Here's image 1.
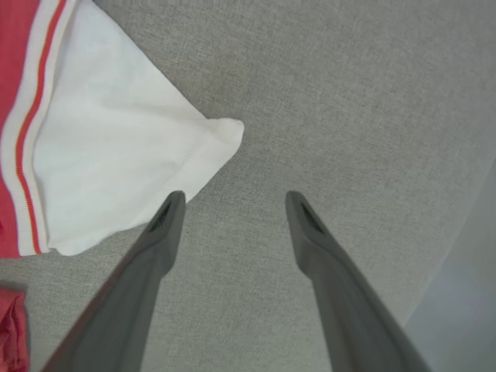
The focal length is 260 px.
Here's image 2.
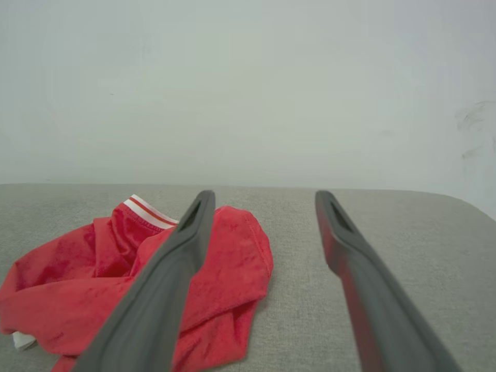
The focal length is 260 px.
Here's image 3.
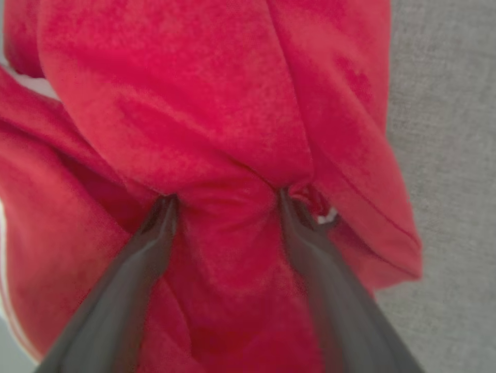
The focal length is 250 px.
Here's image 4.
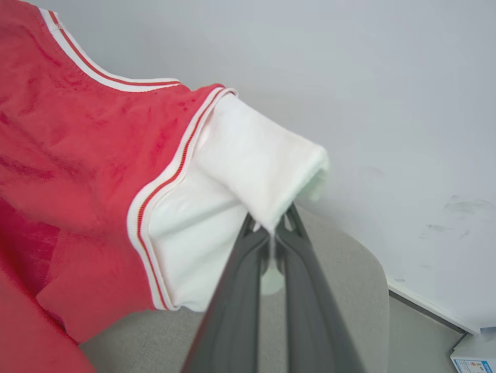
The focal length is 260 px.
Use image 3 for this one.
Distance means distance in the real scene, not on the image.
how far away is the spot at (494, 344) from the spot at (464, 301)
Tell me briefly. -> My estimate is 2.4cm.
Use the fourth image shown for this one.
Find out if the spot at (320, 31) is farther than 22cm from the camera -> Yes.
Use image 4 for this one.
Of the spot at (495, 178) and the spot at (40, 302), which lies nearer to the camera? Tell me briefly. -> The spot at (40, 302) is nearer the lens.
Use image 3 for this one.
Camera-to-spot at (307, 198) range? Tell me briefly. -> Somewhere near 9.9cm.
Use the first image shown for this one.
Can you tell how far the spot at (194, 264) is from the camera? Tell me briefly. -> Around 18.6cm.
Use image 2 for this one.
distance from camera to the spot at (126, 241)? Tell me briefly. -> About 26.5cm from the camera.
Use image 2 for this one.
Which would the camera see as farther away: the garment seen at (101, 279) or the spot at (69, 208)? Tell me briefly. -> The spot at (69, 208).
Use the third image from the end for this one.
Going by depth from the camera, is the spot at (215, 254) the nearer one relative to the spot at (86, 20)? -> Yes.
